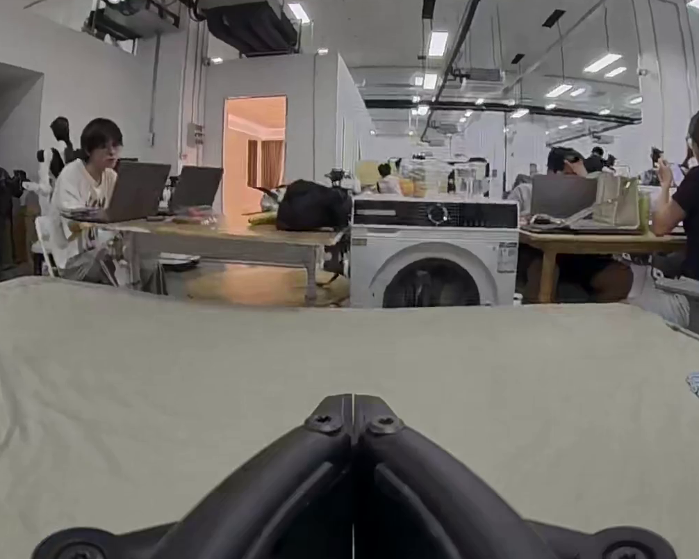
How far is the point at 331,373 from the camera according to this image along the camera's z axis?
0.658 meters

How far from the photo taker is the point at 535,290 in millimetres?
1393

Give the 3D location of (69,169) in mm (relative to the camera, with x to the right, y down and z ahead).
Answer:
(-1341, -478, 1531)

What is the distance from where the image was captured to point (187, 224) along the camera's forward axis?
50.76 inches

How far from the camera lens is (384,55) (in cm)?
731.6

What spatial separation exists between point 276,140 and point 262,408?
6.528 meters

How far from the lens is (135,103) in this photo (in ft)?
16.833

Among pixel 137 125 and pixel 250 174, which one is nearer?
pixel 137 125

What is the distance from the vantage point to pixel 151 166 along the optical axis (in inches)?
49.81

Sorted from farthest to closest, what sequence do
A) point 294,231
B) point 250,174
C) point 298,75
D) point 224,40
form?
1. point 250,174
2. point 298,75
3. point 224,40
4. point 294,231

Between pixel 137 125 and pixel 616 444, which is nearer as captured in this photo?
pixel 616 444

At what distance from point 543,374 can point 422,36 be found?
842.8 cm

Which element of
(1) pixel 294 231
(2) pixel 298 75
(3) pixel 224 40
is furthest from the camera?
(2) pixel 298 75

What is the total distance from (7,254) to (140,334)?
4.414m

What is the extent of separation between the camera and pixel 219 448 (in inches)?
17.26

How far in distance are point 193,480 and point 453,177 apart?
4.508ft

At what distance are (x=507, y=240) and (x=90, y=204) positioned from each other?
6.049 feet

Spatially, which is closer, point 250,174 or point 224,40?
point 224,40

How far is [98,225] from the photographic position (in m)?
1.159

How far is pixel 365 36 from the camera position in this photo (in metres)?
7.173

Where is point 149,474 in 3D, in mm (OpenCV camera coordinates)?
(-217, 220, 371)

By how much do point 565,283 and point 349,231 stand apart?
1.035 meters

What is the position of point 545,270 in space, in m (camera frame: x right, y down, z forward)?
(0.713, -0.017, 1.329)
